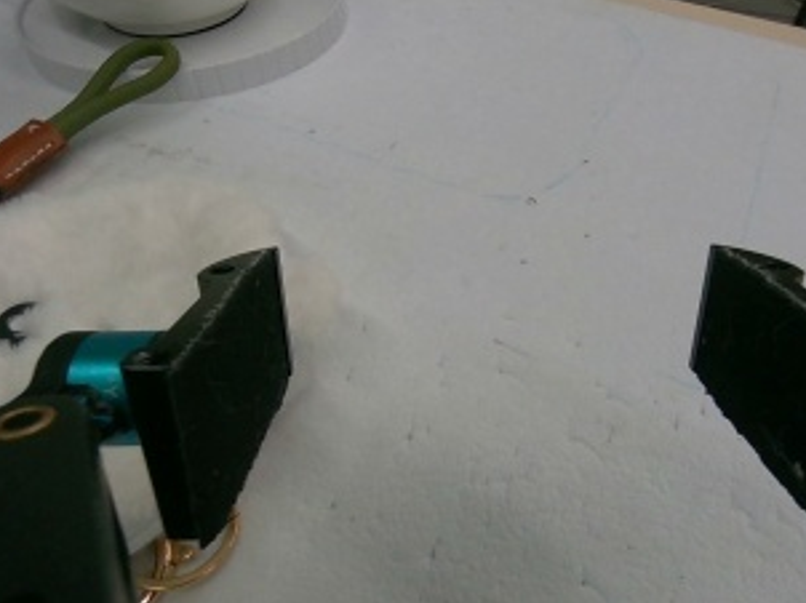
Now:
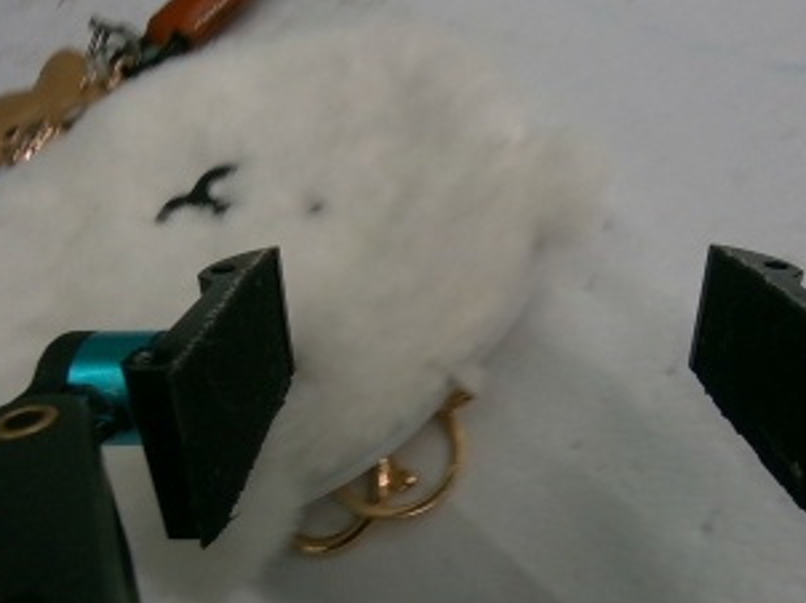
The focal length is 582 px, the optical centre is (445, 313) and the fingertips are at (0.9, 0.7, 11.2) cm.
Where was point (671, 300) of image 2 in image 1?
[411, 380]
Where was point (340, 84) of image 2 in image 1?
[133, 229]
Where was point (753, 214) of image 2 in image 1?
[475, 310]
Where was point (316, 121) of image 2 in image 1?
[112, 260]
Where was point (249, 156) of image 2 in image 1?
[47, 294]
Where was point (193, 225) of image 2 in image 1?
out of view
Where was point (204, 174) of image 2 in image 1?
[3, 312]
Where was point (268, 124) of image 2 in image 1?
[66, 265]
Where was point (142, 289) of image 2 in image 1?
out of view
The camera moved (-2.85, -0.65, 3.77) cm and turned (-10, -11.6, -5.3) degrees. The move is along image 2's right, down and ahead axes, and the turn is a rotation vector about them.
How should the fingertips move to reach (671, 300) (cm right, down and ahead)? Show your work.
Same point in image 1: (411, 380)
Lens distortion: small
With the camera's turn undone = (411, 380) rotated by (10, 11.6, 5.3) degrees = (528, 280)
Shift in x = 528 − 671 = -143 px
Pixels from centre = 528 − 445 = 83 px
Depth = (focal length × move right − pixels from centre × move ahead) / shift = (582 × (-2.85) − 83 × 3.77) / (-143) = (-1658.7 − 312.91) / (-143) = -1971.61 / (-143) = 13.8 cm
Right of the camera = (x − centre x) × depth / focal length = (671 − 445) × 13.8 / 582 = 5.4 cm
Down from the camera = (y − centre y) × depth / focal length = (300 − 313) × 13.8 / 582 = -0.3 cm
Offset = (right, down, depth) − fingertips = (5.4, -0.3, 13.8) − (0.9, 0.7, 11.2) = (4.5, -1.0, 2.6) cm
Between the fingers? no
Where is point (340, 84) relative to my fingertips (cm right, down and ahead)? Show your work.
Same point in image 1: (133, 229)
Lens distortion: small
With the camera's turn undone = (133, 229) rotated by (10, 11.6, 5.3) degrees = (275, 110)
Shift in x = 275 − 340 = -65 px
Pixels from centre = 275 − 445 = -170 px
Depth = (focal length × move right − pixels from centre × move ahead) / shift = (582 × (-2.85) − (-170) × 3.77) / (-65) = (-1658.7 − (-640.9)) / (-65) = -1017.8 / (-65) = 15.7 cm
Right of the camera = (x − centre x) × depth / focal length = (340 − 445) × 15.7 / 582 = -2.8 cm
Down from the camera = (y − centre y) × depth / focal length = (84 − 313) × 15.7 / 582 = -6.2 cm
Offset = (right, down, depth) − fingertips = (-2.8, -6.2, 15.7) − (0.9, 0.7, 11.2) = (-3.7, -6.9, 4.5) cm
Between the fingers? no
